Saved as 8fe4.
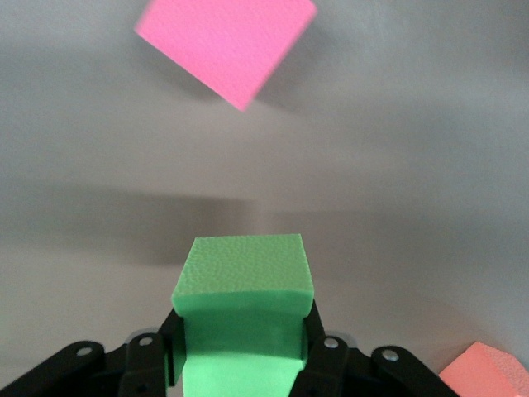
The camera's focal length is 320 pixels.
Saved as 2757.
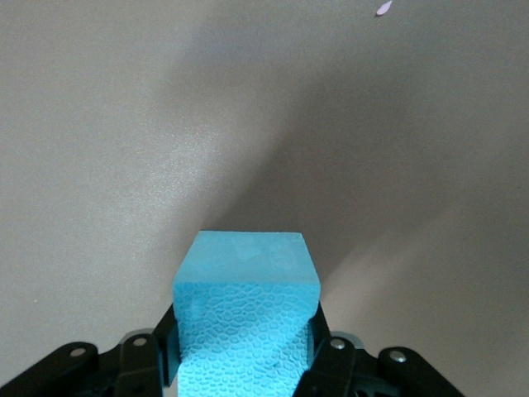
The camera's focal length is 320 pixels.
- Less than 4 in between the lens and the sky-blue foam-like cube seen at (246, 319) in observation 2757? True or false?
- False
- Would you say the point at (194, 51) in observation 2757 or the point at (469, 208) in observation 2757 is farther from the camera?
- The point at (469, 208) in observation 2757
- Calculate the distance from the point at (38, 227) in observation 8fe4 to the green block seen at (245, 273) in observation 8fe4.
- 7.9 in
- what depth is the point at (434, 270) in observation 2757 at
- 7.8 in
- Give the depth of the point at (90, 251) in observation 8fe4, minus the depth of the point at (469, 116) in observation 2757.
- 3.4 in
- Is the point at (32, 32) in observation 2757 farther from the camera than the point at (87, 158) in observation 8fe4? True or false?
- False
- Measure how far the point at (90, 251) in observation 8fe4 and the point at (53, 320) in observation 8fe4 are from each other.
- 3.5 in
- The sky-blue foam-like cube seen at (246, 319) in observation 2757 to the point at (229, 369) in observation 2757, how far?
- 0.9 in
